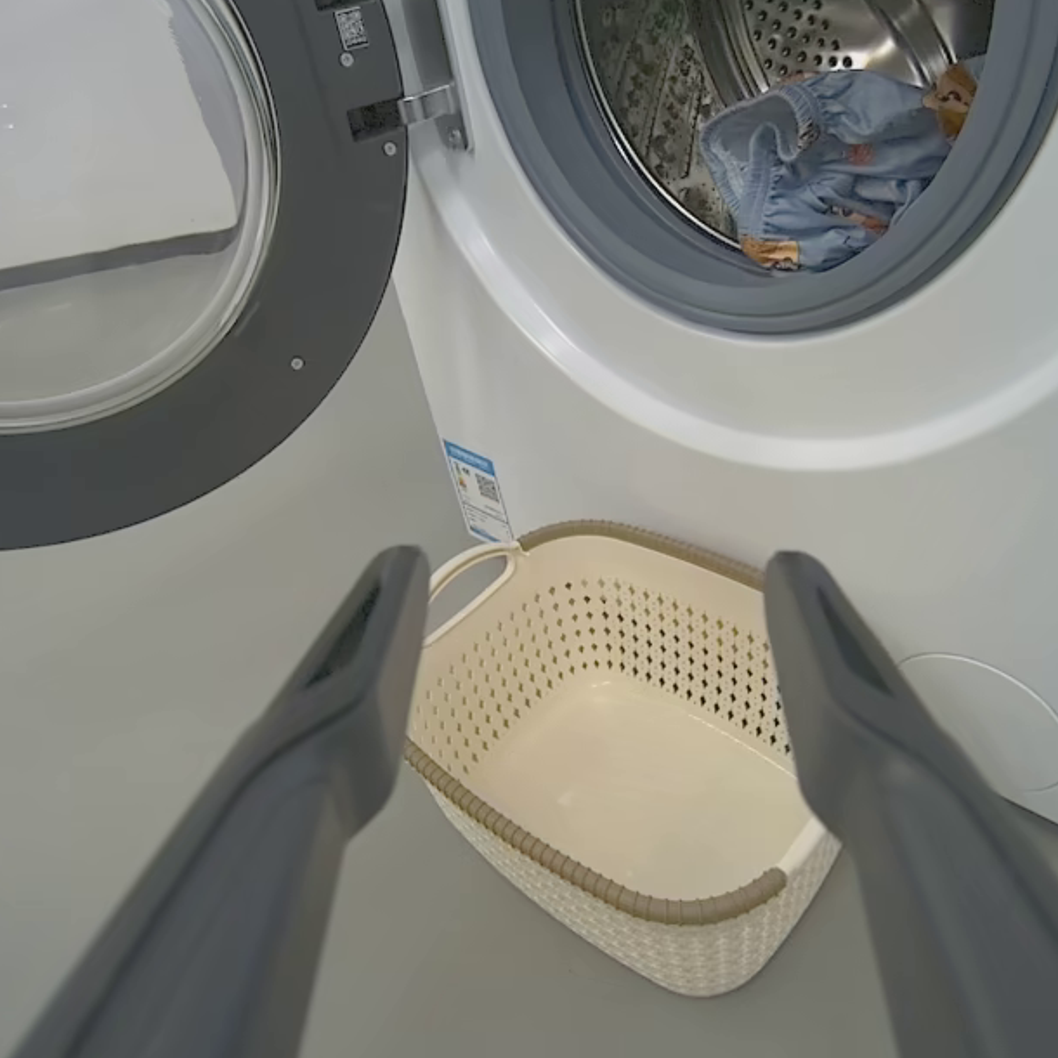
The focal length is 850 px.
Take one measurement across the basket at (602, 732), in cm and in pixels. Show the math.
True size ≈ 28.5 cm
Edges: (541, 531), (681, 993)
Apparent size = √((681 - 541)² + (993 - 531)²) = 483 px
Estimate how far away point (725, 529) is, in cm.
54.4
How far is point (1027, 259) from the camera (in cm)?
35.7
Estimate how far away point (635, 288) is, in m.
0.52
